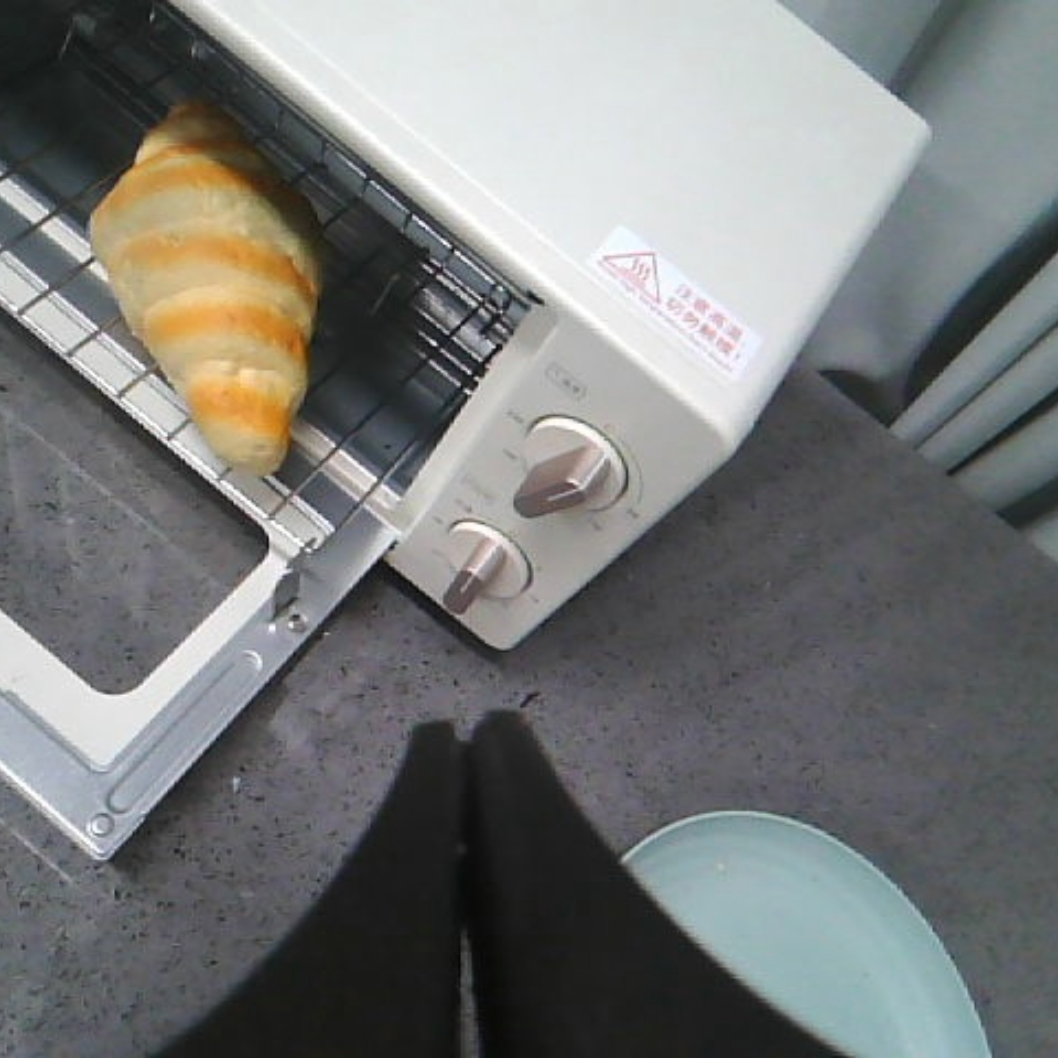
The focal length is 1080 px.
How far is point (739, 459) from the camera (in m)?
0.593
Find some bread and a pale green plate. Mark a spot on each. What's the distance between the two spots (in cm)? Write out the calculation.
Bread: pixel (206, 241), depth ≈ 37.3 cm
Pale green plate: pixel (783, 902), depth ≈ 46.4 cm
Offset across the image ≈ 34.3 cm
Depth offset = 46.4 - 37.3 = 9.1 cm
Distance = sqrt(offset across the image^2 + depth offset^2) = sqrt(34.3^2 + 9.1^2) = 35.5 cm
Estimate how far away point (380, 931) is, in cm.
7.4
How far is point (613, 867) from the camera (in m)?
0.083
